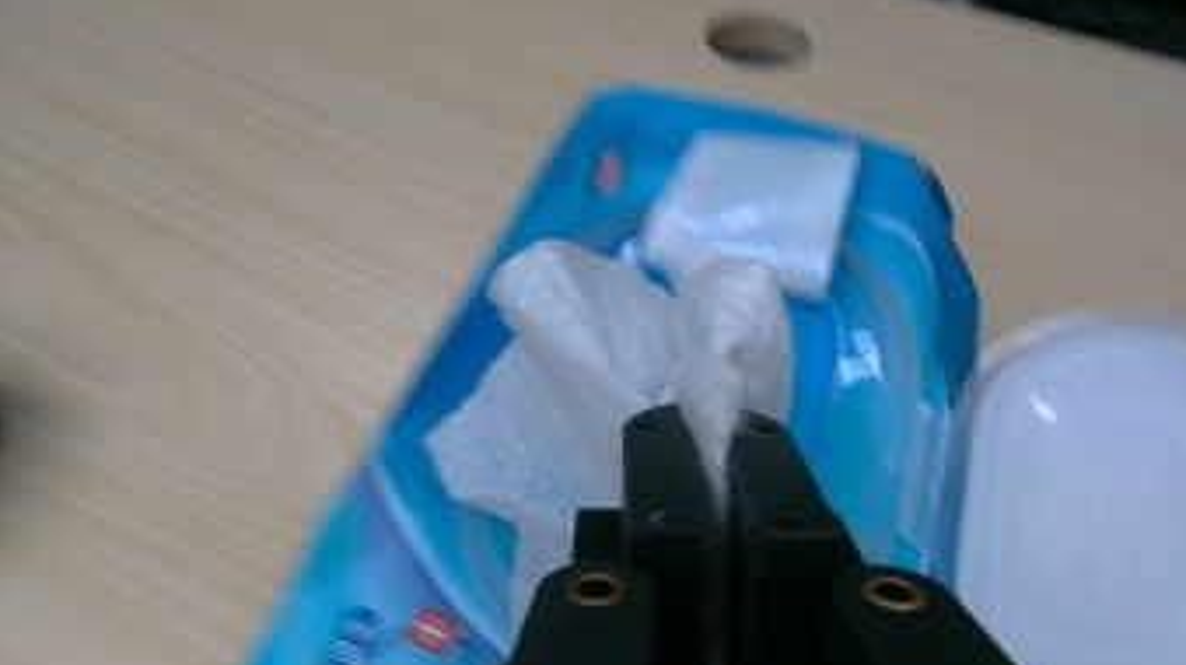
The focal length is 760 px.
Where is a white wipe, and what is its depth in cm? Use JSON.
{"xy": [753, 201], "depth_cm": 19.0}
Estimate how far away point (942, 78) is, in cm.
33.0
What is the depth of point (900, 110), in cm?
31.5
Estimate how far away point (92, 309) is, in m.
0.24
